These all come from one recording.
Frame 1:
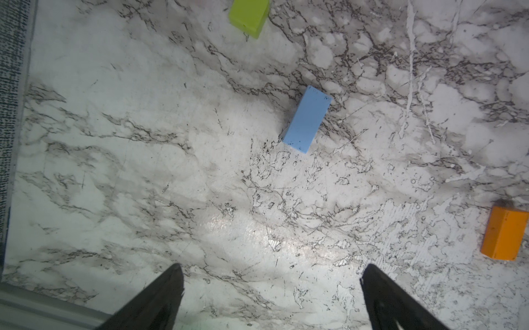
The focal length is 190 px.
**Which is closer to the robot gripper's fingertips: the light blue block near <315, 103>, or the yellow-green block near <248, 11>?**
the light blue block

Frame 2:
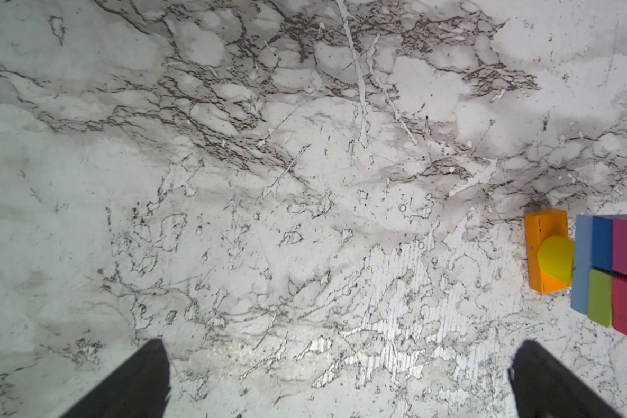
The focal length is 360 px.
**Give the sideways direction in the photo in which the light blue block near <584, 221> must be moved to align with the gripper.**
left

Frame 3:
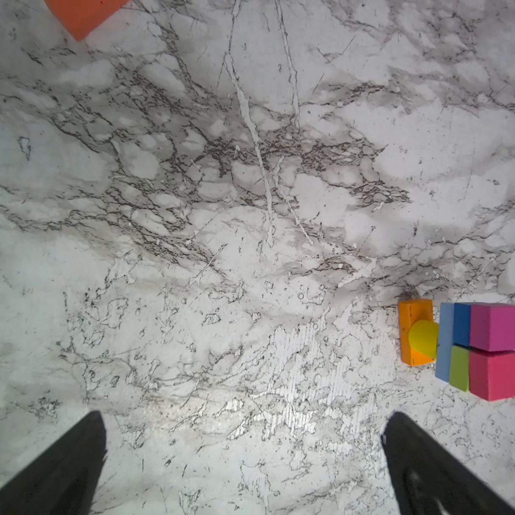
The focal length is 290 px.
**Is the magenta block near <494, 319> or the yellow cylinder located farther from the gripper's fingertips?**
the yellow cylinder

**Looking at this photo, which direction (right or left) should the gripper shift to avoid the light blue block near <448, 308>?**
left

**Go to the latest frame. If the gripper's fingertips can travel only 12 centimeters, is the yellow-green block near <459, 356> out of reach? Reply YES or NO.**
YES

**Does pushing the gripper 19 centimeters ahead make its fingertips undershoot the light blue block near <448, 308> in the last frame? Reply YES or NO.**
NO

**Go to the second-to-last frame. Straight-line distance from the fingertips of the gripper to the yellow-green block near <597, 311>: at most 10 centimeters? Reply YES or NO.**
NO

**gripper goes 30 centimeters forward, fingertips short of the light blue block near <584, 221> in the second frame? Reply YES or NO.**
NO

